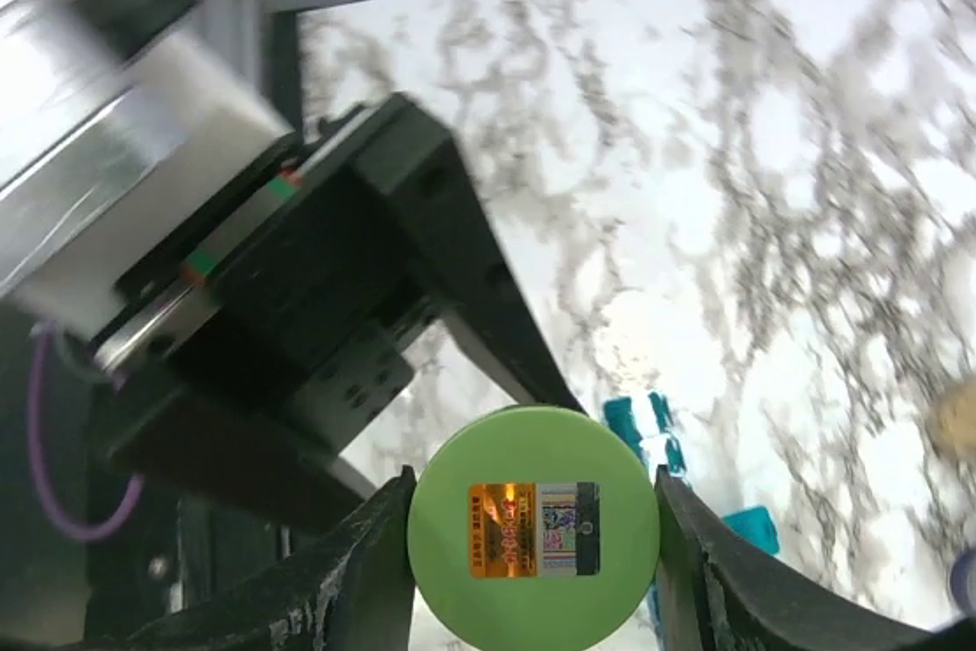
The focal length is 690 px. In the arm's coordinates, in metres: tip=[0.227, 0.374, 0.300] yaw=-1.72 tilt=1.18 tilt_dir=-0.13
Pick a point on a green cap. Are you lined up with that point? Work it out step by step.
Green cap: at (533, 528)
Spot straight below the gripper: (539, 492)
Offset right in the picture ≈ 0.000 m
Offset up in the picture ≈ -0.010 m
Picture right, in the arm's axes = (cos(yaw), sin(yaw)) = (cos(-1.72), sin(-1.72)) = (-0.149, -0.989)
Picture up, in the arm's axes = (-sin(yaw), cos(yaw)) = (0.989, -0.149)
Move = offset right × picture right + offset up × picture up = 0.000 × (-0.149, -0.989) + (-0.010) × (0.989, -0.149) = (-0.010, 0.001) m
New position = tip + move = (0.227, 0.374) + (-0.010, 0.001) = (0.217, 0.375) m
Length of the move = √((-0.010)² + 0.001²) = 0.010 m
Lined up (within 0.02 m)? 0.010 < 0.02, so yes
